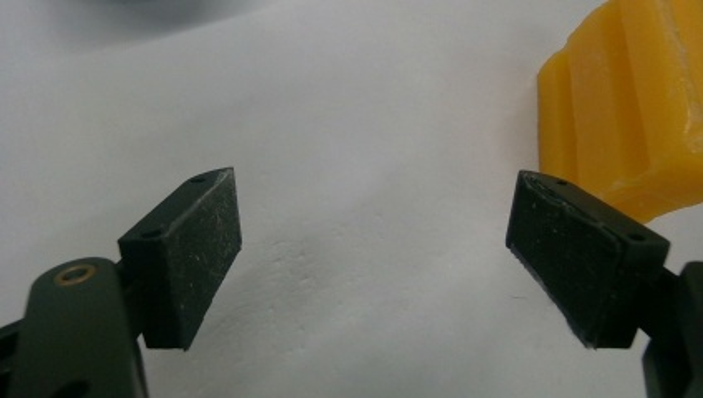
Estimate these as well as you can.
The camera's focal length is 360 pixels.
[INFO] block pixel: [630, 116]
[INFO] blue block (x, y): Not visible
